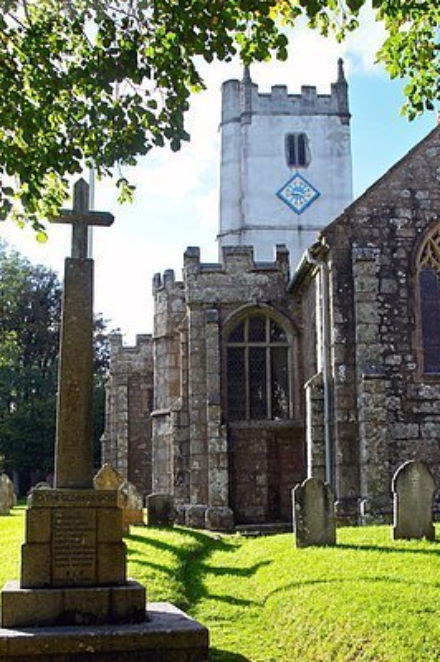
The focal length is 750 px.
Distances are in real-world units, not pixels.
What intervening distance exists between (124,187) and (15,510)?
21295mm

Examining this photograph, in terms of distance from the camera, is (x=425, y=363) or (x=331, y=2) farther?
(x=425, y=363)

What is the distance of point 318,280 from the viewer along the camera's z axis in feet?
57.8

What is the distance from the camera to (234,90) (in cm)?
4330

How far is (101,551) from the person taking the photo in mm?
6156

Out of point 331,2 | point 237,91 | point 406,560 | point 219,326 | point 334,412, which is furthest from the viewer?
point 237,91

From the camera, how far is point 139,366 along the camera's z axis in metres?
27.5

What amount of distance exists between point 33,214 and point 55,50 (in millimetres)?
1697

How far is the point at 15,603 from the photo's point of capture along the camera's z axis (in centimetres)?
576

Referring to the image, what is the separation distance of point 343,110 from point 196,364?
89.2 ft

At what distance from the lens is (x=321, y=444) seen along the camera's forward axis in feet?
52.7

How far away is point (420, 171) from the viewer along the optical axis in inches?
667

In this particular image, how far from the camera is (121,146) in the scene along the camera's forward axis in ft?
24.8

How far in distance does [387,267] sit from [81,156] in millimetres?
9992

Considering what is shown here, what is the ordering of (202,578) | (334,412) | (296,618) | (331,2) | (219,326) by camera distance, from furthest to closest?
(219,326), (334,412), (202,578), (296,618), (331,2)

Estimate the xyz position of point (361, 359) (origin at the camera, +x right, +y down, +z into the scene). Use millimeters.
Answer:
(2948, 610, 15615)

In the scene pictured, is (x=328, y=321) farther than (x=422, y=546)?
Yes

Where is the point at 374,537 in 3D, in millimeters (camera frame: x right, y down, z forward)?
(2531, 3367, 12027)

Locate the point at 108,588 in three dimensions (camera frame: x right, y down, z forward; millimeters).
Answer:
(-914, 2101, 6011)

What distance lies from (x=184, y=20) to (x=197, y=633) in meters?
4.81

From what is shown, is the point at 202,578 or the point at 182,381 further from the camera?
the point at 182,381

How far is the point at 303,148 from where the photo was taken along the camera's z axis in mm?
42476

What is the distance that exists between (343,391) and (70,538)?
10233 millimetres
